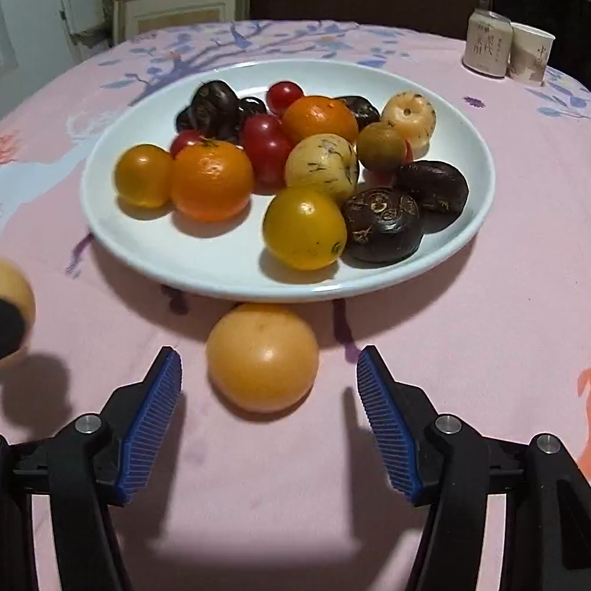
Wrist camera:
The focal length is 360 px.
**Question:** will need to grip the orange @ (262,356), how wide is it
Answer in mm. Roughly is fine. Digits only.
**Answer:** 42

